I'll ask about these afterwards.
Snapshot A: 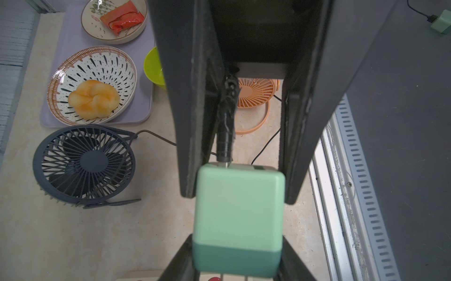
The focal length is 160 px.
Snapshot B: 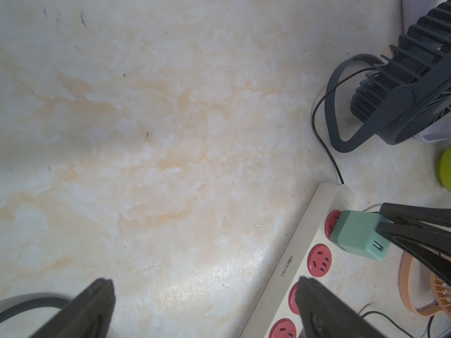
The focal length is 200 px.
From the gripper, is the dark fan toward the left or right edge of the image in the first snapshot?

Left.

